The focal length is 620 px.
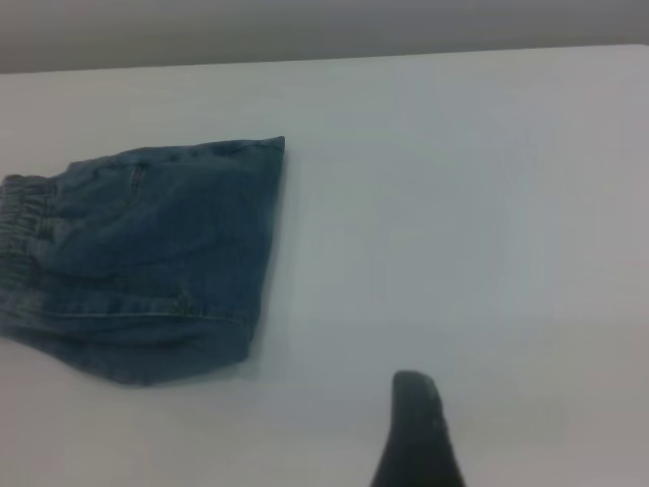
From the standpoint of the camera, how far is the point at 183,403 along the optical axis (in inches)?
18.61

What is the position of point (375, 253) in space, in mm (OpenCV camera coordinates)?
(49, 4, 535)

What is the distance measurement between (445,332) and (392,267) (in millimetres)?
75

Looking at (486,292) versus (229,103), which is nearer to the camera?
(486,292)

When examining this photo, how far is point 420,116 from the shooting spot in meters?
0.64

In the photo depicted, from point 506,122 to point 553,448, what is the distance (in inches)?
12.86

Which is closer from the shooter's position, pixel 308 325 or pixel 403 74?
pixel 308 325

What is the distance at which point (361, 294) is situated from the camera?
1.675 feet

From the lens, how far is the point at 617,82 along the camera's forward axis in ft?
2.06

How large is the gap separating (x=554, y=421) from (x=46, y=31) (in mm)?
749

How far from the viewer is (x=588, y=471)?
1.331ft

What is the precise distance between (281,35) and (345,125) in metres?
0.21

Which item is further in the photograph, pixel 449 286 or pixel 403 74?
pixel 403 74

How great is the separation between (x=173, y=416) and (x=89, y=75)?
467 millimetres

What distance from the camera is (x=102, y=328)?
0.51m

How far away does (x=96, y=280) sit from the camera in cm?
54.3

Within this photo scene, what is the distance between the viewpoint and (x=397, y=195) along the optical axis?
574 mm

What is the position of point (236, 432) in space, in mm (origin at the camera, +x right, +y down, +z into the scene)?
(-60, 135, 453)

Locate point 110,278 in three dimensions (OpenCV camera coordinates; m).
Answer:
(-0.183, 0.026, 0.542)

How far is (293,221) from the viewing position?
56.7 centimetres

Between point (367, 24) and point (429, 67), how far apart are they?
12.2 centimetres
